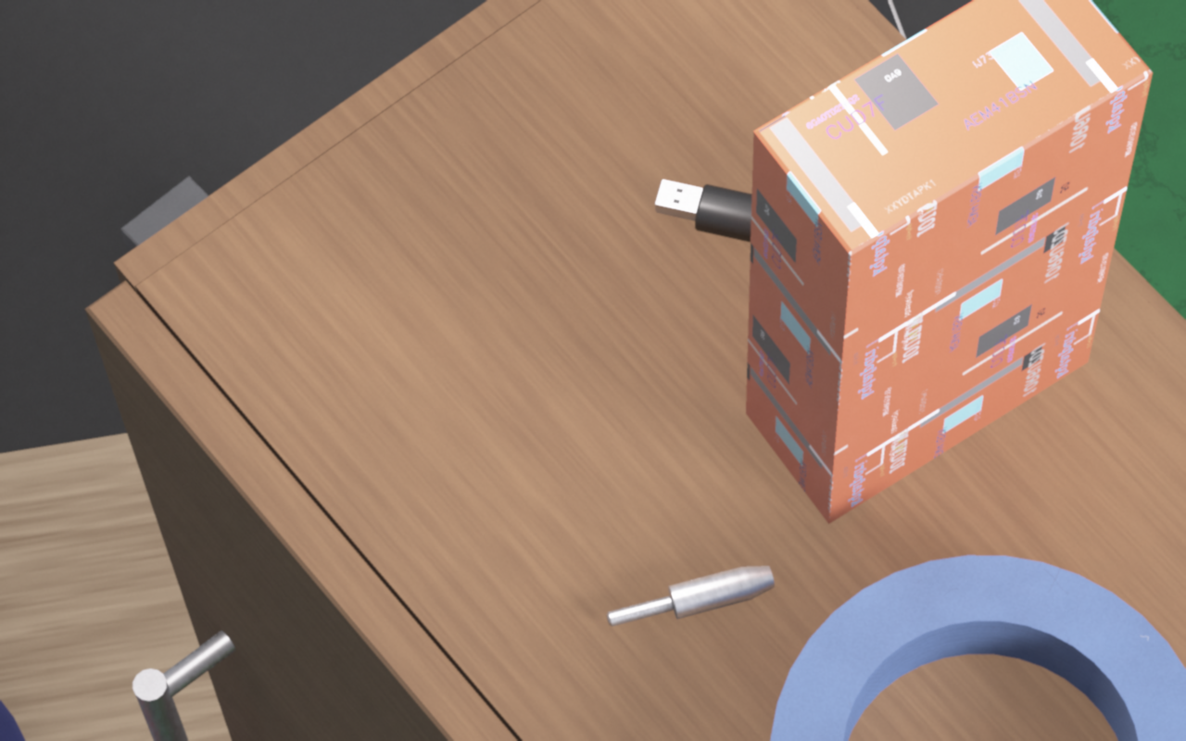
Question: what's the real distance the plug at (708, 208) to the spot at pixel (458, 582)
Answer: Roughly 0.127 meters.

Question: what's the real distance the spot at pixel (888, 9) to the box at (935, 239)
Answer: Roughly 0.824 meters.

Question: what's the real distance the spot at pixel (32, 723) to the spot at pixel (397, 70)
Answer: Roughly 0.577 meters.

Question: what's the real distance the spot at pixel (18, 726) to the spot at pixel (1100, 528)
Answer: Roughly 0.662 meters.

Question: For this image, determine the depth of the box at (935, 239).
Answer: Roughly 0.866 meters.

